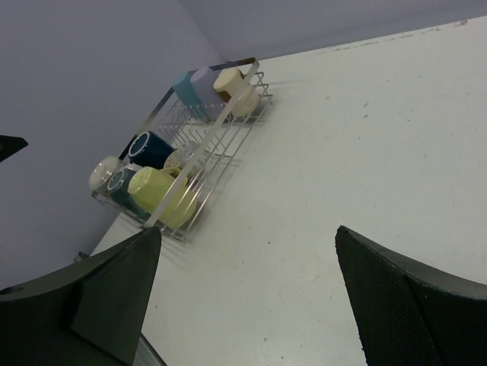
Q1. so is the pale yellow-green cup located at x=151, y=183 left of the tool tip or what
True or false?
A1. True.

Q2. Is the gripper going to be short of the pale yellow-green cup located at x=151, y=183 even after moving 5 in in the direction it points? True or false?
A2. True.

